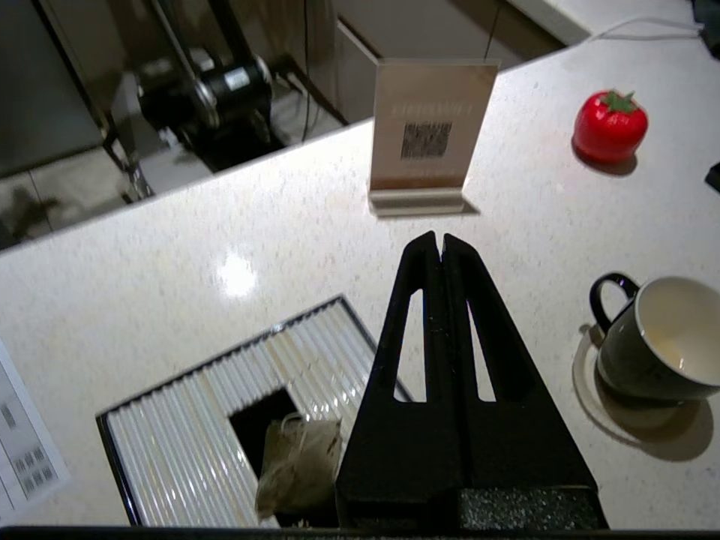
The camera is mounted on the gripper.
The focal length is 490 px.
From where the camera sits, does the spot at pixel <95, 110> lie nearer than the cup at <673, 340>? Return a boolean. False
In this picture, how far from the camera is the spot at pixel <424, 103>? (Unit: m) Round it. I'd estimate 0.41 m.
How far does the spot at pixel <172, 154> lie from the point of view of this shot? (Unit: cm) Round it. The depth is 133 cm.
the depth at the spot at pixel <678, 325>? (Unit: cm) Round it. 36 cm from the camera.
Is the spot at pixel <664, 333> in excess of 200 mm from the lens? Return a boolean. True
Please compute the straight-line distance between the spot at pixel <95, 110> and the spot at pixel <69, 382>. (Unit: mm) Roughly 1425 mm in a straight line.
